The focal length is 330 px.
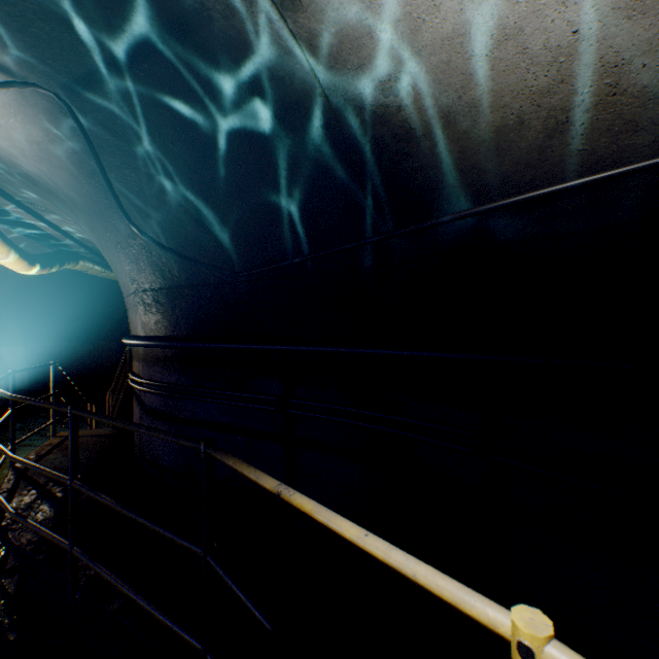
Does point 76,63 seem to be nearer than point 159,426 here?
Yes

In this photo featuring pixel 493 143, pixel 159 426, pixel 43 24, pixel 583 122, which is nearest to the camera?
pixel 583 122

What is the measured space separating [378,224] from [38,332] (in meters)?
13.1

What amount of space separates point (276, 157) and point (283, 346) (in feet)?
4.91

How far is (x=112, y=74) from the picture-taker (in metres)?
2.39

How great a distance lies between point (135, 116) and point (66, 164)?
4.13ft

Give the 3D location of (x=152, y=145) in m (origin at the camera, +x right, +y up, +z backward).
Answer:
(-1.50, 1.56, -2.79)

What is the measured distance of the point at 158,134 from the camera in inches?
106

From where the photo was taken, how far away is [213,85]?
7.37 ft

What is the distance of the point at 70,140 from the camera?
299 cm

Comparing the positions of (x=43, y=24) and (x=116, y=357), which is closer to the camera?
(x=43, y=24)

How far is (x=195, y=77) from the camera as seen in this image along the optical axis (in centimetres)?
224

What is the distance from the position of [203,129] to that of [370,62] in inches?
55.0

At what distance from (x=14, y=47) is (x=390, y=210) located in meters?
2.91

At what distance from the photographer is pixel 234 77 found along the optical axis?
216 centimetres

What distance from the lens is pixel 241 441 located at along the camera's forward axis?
3.34 m

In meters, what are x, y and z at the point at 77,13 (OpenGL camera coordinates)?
(-1.58, 1.98, -2.07)

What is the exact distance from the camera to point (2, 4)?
208 centimetres

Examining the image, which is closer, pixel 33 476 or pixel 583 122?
pixel 583 122

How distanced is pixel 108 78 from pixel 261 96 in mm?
1232

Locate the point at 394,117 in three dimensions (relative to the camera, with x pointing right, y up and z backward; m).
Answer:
(0.38, 1.22, -1.90)

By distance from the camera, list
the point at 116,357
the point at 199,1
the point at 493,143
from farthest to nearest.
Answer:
1. the point at 116,357
2. the point at 199,1
3. the point at 493,143

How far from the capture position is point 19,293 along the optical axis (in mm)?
9477
